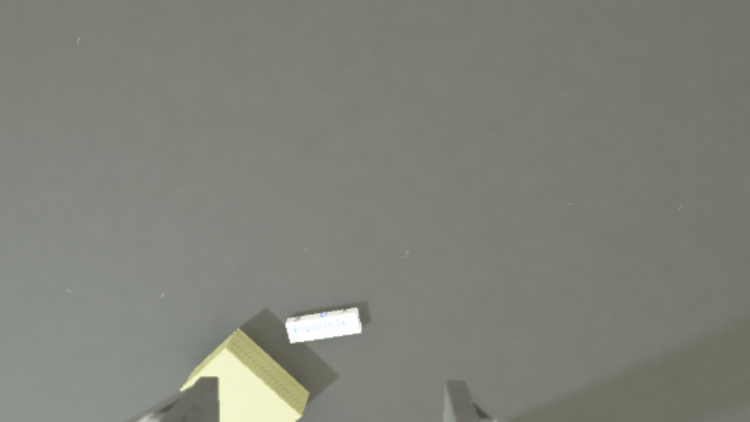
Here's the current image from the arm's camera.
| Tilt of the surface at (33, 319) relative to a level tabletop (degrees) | 0 deg |
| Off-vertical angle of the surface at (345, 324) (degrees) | 90 deg |
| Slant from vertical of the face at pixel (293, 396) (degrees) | 1 deg |
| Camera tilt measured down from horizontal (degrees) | 74 deg |
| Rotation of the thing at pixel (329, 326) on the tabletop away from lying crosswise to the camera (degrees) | 12 deg |
